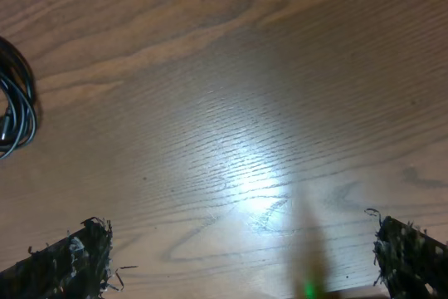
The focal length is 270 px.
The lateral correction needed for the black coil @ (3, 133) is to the left.
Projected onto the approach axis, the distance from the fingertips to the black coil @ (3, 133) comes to 0.191 m.
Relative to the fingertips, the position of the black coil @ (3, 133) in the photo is higher.
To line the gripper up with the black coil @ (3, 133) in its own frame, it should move 0.249 m to the left and 0.032 m down.
